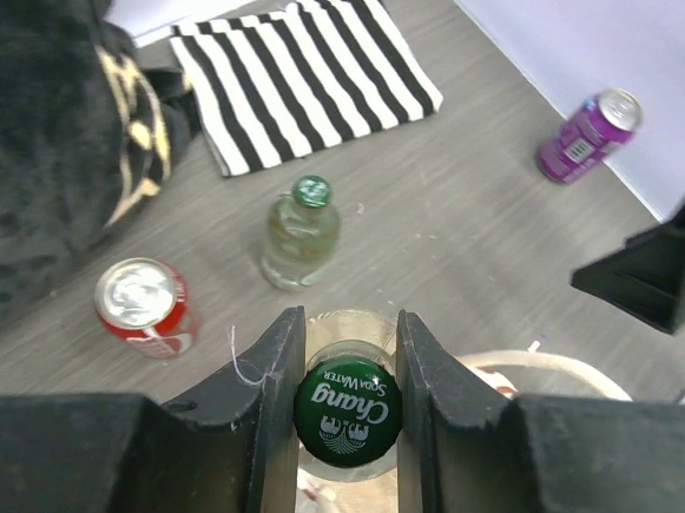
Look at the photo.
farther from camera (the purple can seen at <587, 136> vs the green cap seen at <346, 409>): The purple can
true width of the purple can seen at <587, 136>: 2.4 inches
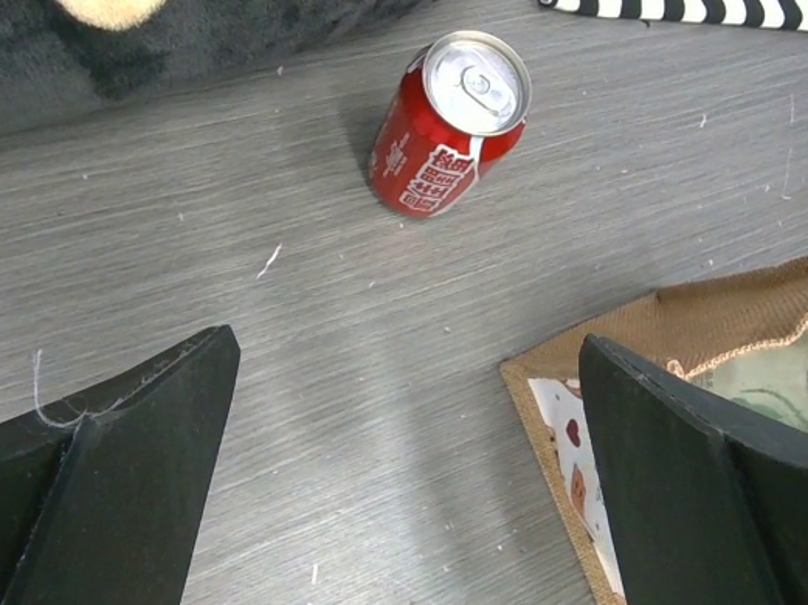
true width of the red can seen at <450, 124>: 2.4 inches
